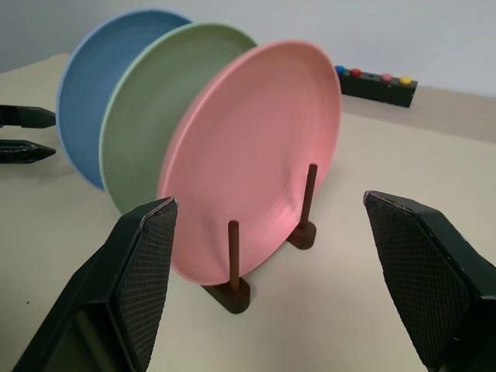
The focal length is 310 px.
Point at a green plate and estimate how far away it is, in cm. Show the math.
Pixel: (159, 85)
Endpoints: (105, 188), (213, 23)
Span in pixels = sqrt((213 - 105)^2 + (188 - 23)^2) = 197 px
Real span: about 14.1 cm
Depth = focal length * real span / span in pixels = 310 * 14.1 / 197 = 22.2 cm
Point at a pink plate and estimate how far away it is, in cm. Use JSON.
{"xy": [246, 139], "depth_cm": 23.7}
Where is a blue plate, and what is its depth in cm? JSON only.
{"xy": [98, 62], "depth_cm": 27.5}
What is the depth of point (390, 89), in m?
0.542
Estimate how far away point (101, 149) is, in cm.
20.5
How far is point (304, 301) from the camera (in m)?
0.258
